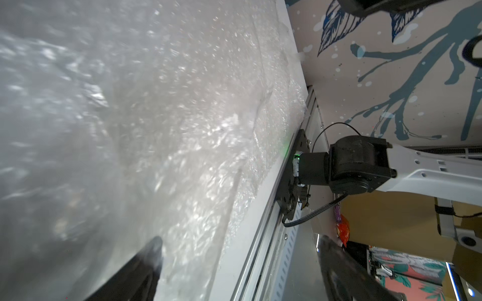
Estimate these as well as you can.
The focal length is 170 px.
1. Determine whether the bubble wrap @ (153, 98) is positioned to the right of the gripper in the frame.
no
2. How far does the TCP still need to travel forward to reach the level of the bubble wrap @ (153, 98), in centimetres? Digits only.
7.2
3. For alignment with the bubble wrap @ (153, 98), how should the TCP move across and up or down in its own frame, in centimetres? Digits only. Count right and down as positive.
-6.8, -6.0
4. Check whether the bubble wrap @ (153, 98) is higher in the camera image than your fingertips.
yes
